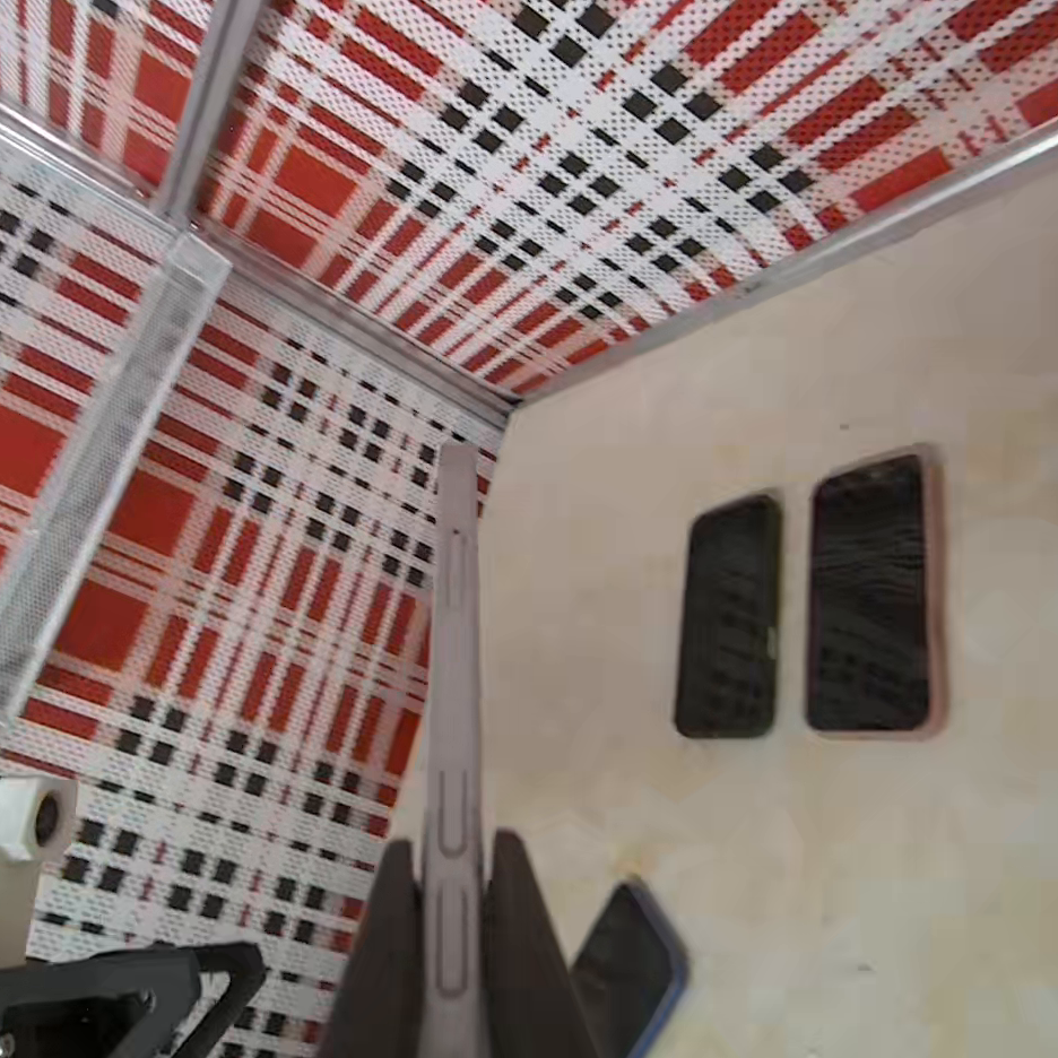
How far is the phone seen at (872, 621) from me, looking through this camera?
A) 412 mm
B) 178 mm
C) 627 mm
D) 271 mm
A
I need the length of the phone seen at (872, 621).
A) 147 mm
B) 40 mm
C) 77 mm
A
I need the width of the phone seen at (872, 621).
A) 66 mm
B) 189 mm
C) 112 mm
A
